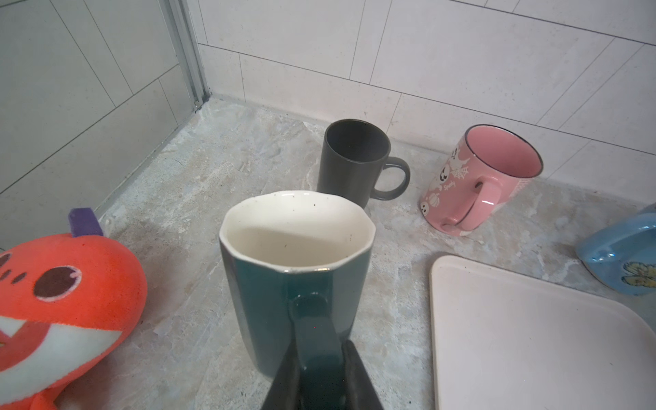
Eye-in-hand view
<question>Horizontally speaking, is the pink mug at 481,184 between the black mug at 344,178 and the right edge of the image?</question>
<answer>yes</answer>
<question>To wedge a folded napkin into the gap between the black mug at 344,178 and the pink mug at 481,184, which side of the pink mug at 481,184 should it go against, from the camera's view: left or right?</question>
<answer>left</answer>
